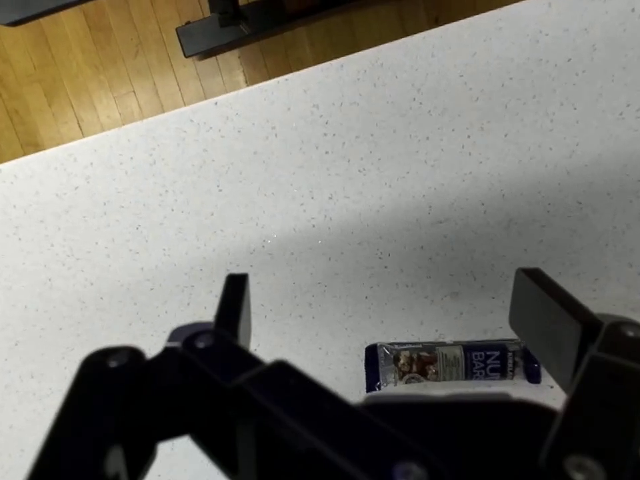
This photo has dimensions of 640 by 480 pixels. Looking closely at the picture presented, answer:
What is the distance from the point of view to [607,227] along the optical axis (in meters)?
0.445

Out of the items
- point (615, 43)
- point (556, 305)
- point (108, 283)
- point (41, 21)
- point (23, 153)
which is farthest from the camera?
point (23, 153)

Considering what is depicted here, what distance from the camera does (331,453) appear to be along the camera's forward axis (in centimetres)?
7.4

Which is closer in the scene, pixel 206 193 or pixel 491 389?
pixel 206 193

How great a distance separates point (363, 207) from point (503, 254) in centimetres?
13.4

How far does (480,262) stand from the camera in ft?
1.486

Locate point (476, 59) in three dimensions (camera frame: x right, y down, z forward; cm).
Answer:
(12.8, -14.9, 40.9)

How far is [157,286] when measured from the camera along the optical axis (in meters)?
0.458

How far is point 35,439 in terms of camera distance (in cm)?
50.2

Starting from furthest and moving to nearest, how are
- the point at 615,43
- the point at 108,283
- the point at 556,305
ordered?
1. the point at 108,283
2. the point at 615,43
3. the point at 556,305

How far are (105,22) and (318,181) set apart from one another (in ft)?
3.536

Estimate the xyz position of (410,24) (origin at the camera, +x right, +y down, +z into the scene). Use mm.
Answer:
(220, -530, 1206)

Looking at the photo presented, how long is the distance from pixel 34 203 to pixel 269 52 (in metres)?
0.916

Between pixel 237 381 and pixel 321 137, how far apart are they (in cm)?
35.1

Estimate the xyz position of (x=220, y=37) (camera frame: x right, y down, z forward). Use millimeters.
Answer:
(-232, -470, 1112)

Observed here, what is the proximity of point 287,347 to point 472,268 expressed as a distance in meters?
0.189

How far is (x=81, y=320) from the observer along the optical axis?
0.467 metres

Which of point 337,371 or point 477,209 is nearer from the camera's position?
point 477,209

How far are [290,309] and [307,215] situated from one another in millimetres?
94

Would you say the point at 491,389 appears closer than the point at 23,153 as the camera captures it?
Yes

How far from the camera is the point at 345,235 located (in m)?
0.446

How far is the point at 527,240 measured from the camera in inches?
17.63

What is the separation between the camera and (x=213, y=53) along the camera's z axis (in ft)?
3.847
